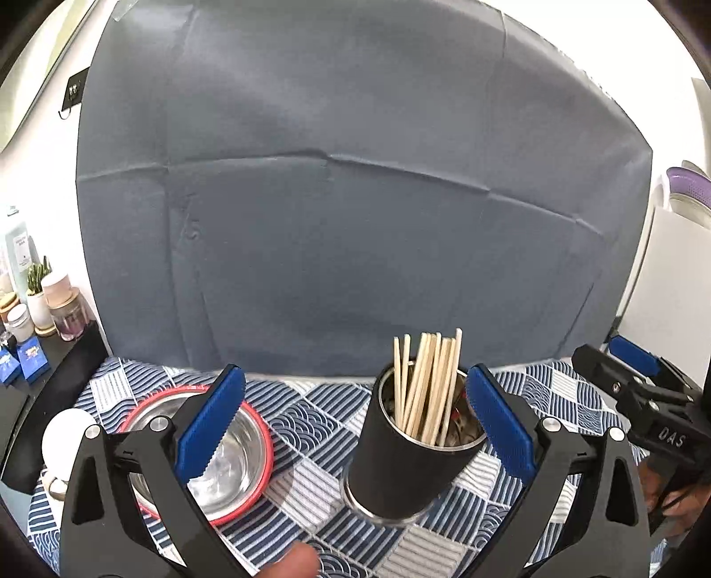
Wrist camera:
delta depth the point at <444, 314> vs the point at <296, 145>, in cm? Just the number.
12.9

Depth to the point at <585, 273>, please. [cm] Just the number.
40.8

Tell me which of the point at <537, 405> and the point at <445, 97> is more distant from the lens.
point at <537, 405>

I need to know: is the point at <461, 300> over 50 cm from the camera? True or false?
False.

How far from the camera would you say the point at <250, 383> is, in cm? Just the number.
37.8

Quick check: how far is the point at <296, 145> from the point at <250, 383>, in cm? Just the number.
33.4

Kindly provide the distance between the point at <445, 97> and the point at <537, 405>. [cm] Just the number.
51.8

